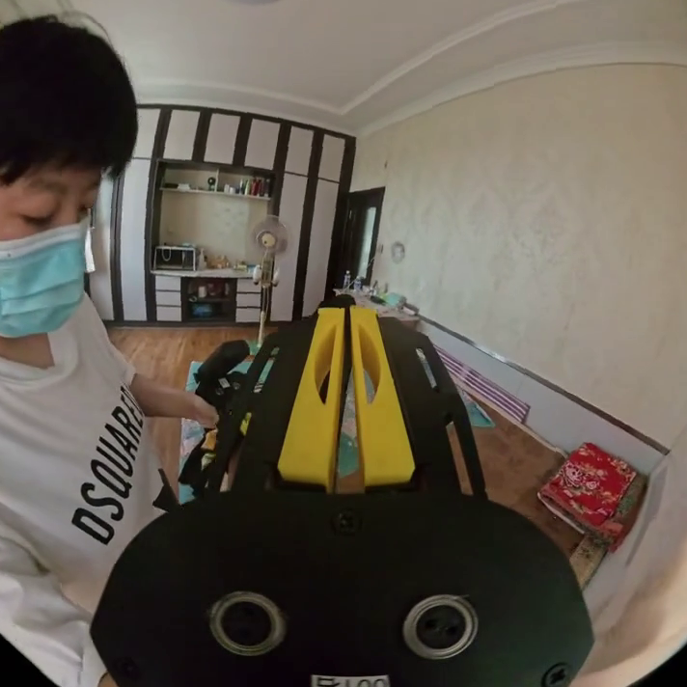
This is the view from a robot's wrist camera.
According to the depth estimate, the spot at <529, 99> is 7.0 ft from the camera.
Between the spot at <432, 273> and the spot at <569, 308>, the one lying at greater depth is the spot at <432, 273>.
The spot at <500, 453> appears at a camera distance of 8.0 ft.
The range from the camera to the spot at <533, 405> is 9.2 ft.
